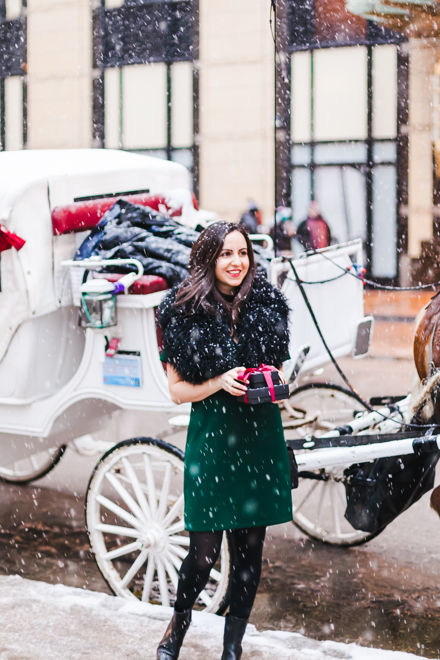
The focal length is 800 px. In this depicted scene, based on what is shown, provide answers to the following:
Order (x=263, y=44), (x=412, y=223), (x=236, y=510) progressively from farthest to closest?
1. (x=263, y=44)
2. (x=412, y=223)
3. (x=236, y=510)

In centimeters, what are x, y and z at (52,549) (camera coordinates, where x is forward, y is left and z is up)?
(470, 98, -129)

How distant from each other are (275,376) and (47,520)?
2.90m

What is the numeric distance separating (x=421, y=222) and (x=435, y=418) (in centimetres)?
293

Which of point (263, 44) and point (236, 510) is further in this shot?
point (263, 44)

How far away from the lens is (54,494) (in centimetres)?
561

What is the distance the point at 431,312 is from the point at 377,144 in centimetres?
1256

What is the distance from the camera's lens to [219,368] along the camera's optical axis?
111 inches

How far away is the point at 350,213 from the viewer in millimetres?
5570

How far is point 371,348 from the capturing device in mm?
10648

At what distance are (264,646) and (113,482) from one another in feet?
3.77

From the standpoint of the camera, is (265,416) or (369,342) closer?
(265,416)

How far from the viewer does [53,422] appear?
433 centimetres

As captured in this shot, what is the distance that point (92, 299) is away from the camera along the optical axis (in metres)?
4.00

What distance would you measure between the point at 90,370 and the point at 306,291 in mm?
1262

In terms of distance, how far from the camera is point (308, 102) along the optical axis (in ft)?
37.2

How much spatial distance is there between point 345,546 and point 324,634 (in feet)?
3.28

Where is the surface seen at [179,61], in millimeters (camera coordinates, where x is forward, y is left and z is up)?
(18172, 917, 6081)

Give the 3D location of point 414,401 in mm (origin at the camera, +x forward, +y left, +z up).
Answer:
(3584, -867, -318)

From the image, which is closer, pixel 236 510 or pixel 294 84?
pixel 236 510

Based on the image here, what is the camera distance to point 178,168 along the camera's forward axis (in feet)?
18.0

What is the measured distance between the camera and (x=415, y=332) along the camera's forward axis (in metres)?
3.57

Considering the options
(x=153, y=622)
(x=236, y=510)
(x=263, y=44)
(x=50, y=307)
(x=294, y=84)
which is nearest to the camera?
(x=236, y=510)
